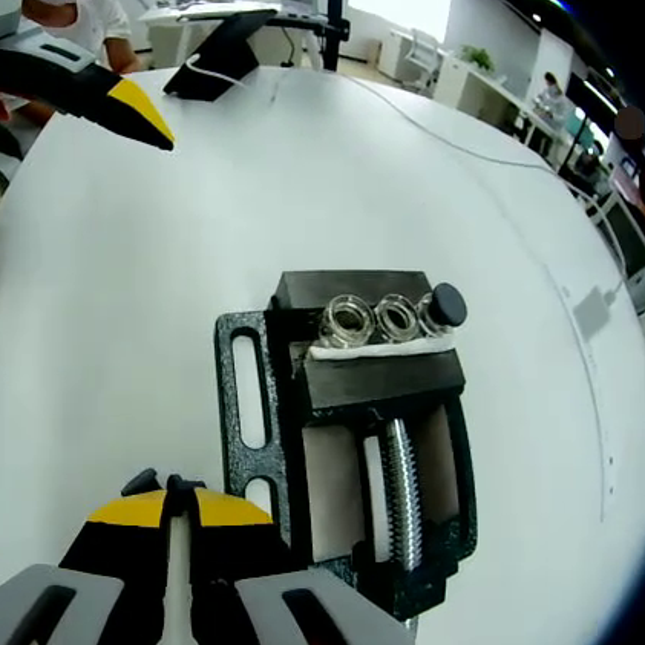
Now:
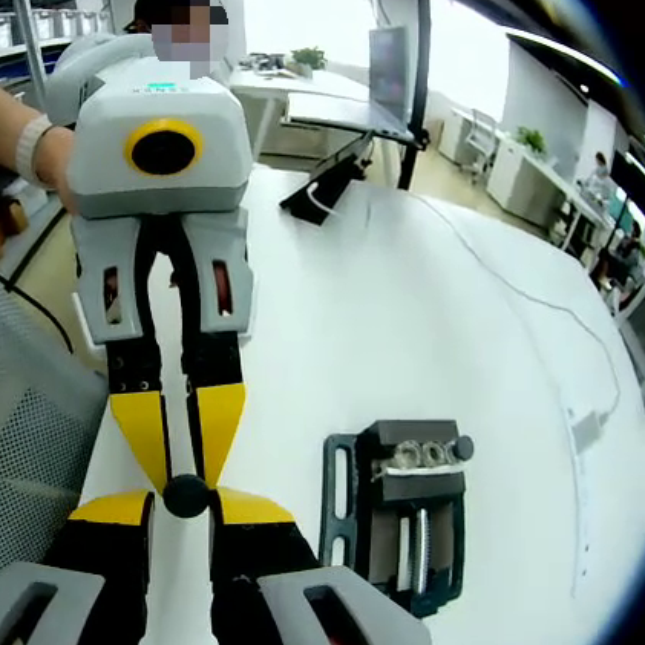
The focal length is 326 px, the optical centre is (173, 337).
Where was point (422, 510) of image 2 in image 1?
[396, 423]
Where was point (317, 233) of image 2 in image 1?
[210, 110]
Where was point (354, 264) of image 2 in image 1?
[255, 129]
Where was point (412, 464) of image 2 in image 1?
[360, 339]
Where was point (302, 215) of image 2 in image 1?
[191, 95]
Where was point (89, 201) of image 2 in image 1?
moved
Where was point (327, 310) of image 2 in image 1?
[216, 174]
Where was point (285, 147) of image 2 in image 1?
hidden
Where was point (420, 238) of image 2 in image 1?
[343, 106]
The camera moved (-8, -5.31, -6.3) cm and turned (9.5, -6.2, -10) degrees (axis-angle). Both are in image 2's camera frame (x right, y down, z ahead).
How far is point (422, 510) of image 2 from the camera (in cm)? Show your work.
Match in image 1: (396, 423)
Lens distortion: too large to triangulate
Depth ≈ 15.1 cm
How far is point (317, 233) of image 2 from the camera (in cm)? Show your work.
Match in image 1: (210, 110)
Lens distortion: too large to triangulate
Depth ≈ 40.0 cm
